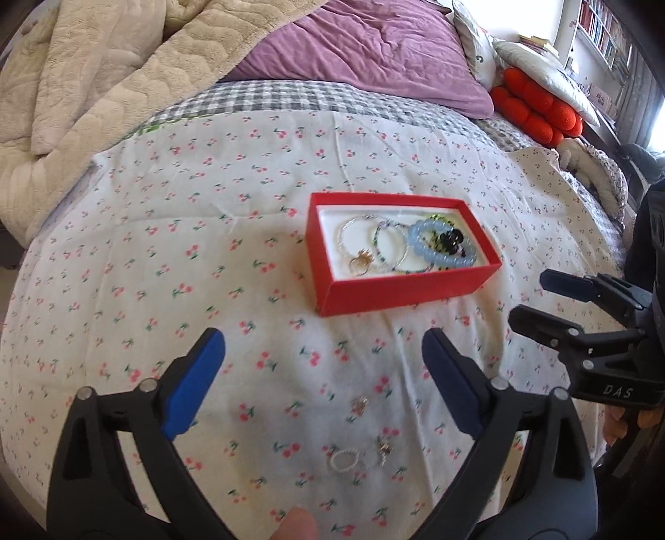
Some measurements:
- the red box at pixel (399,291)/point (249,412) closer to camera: point (249,412)
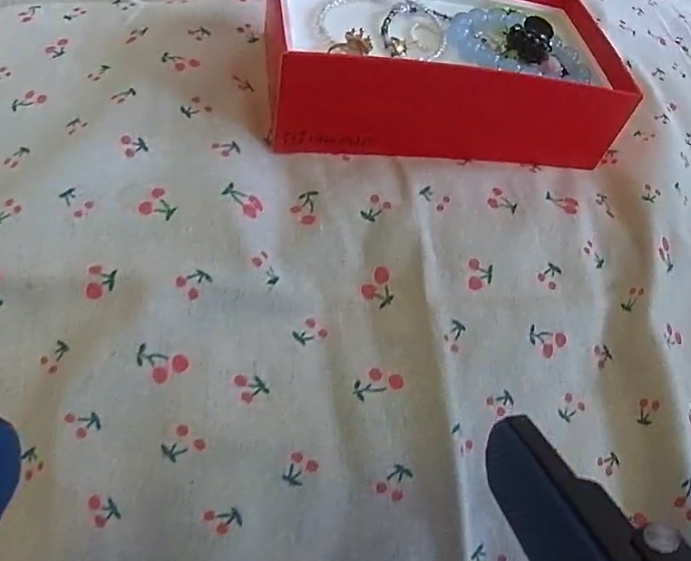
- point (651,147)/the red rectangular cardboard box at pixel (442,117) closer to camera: the red rectangular cardboard box at pixel (442,117)
